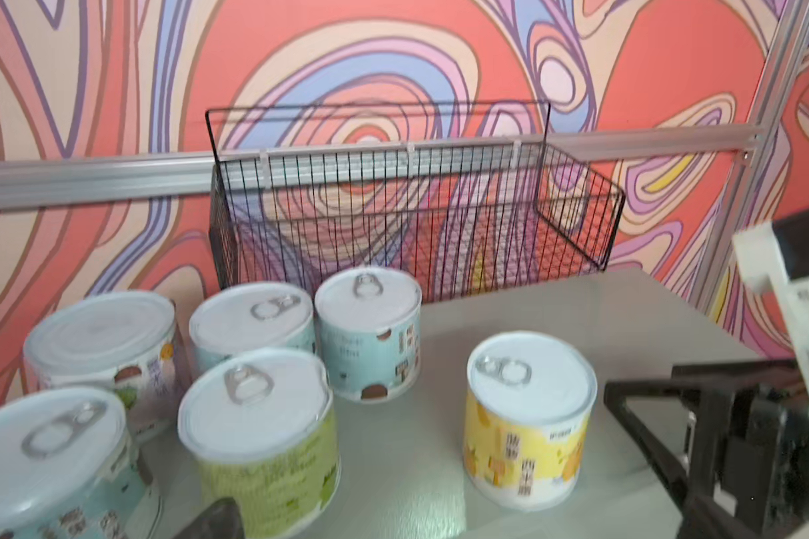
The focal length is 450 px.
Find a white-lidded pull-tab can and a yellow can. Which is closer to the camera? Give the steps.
White-lidded pull-tab can: at (370, 298), depth: about 32.5 cm
Yellow can: at (534, 386), depth: about 25.6 cm
Compare the depths: 25.6 < 32.5
Answer: yellow can
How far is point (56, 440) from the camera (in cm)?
20.9
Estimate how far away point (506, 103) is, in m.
0.567
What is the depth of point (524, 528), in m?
0.262
